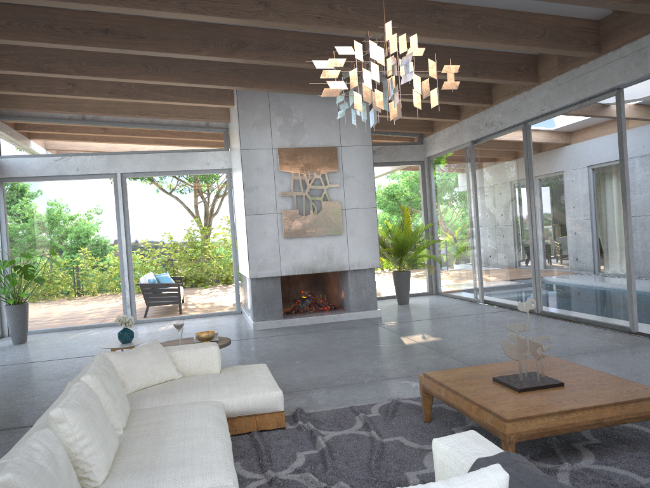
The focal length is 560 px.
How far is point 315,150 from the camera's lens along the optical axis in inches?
336

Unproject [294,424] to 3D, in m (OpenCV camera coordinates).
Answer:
(-0.22, 1.27, 3.99)

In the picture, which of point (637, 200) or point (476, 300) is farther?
point (637, 200)

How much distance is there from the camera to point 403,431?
12.1ft

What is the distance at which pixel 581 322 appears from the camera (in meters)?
7.10

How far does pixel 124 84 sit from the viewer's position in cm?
840

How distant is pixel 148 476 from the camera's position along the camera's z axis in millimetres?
2515

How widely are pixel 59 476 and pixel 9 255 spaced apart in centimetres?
879

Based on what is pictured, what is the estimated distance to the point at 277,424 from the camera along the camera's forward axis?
3893mm

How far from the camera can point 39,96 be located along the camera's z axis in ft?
30.0

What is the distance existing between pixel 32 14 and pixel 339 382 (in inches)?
199

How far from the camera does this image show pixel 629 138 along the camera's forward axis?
11594 millimetres

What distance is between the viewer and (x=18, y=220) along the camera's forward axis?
961 cm

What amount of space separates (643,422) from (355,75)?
2.81m

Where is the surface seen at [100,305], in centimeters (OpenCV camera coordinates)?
(-395, 108, 990)

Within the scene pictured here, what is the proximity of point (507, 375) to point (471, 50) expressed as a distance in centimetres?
499

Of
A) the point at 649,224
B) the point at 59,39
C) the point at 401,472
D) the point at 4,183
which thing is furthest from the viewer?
the point at 649,224

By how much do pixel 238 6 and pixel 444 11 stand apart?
2.12m

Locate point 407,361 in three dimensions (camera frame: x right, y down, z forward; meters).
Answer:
(0.83, 1.19, 5.72)

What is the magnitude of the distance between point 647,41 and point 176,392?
5.53m

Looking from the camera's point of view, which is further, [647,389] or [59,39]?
[59,39]

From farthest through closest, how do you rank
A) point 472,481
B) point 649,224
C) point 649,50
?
1. point 649,224
2. point 649,50
3. point 472,481
